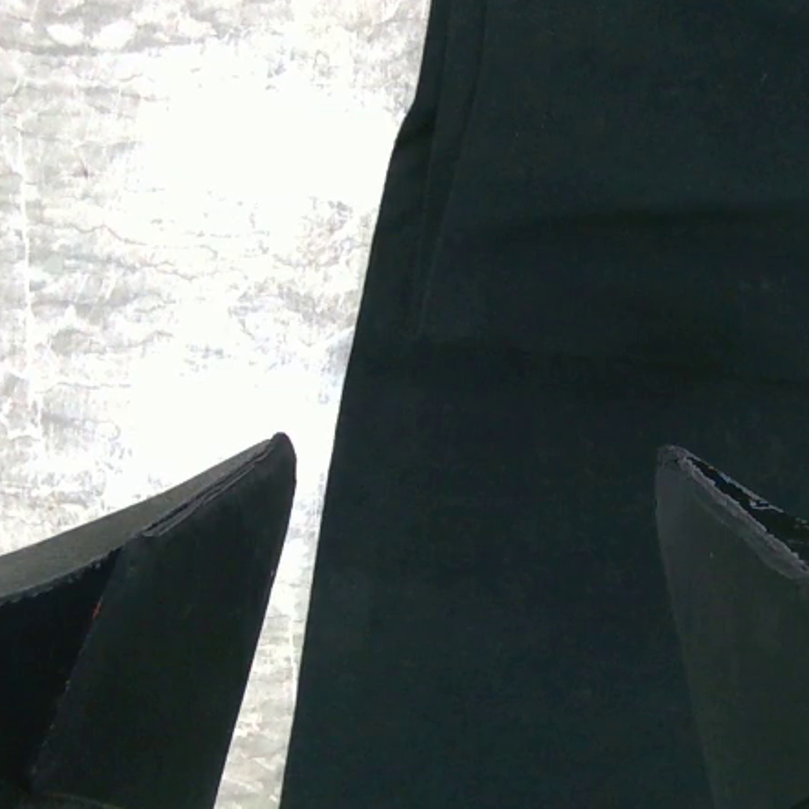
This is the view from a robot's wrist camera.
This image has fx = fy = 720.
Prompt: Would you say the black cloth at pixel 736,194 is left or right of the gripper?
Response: Right.

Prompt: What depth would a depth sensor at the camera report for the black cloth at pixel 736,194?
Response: About 22.6 cm.

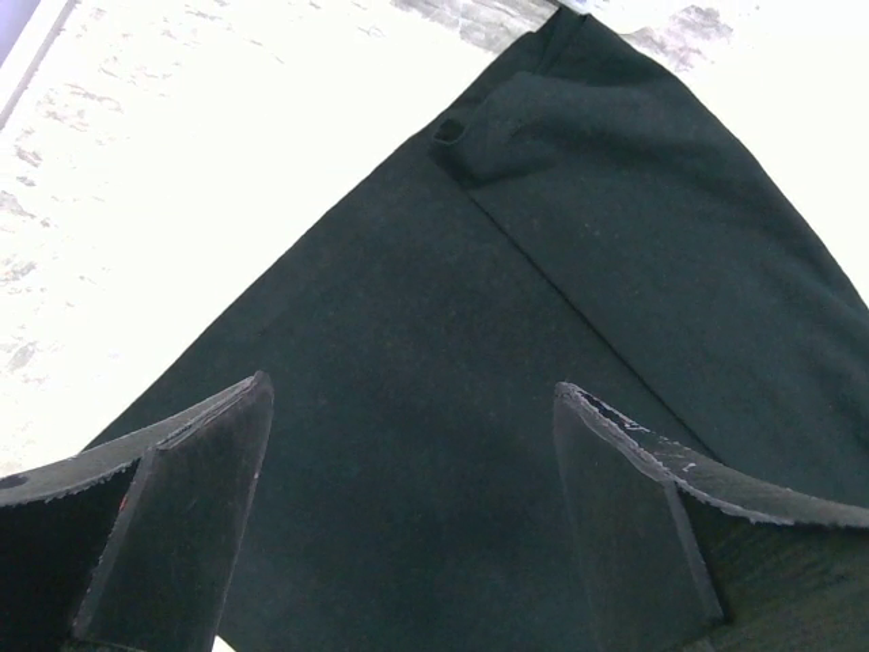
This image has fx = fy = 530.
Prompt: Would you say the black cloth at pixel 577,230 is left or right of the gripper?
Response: Right.

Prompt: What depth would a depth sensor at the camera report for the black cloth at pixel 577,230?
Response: About 29.8 cm.

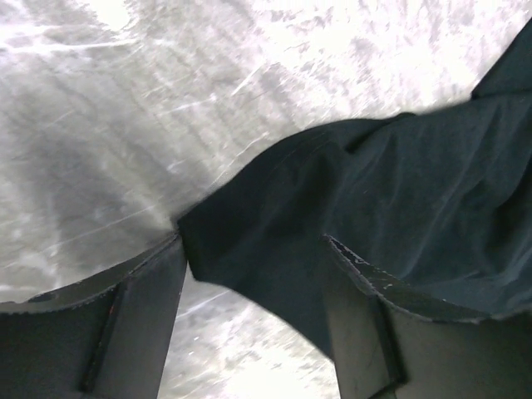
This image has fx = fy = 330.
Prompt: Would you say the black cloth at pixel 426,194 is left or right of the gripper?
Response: Right.

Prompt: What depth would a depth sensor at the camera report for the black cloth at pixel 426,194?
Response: About 21.4 cm.

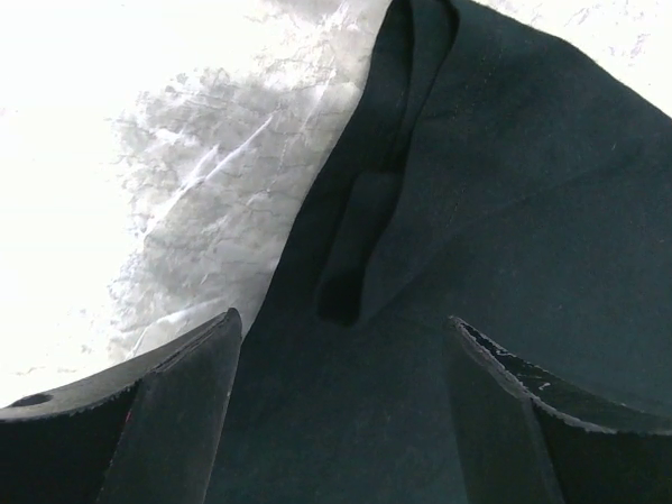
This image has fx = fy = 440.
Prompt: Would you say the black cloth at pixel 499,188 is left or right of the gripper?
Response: Right.

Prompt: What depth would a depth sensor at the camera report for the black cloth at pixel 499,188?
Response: About 18.4 cm.

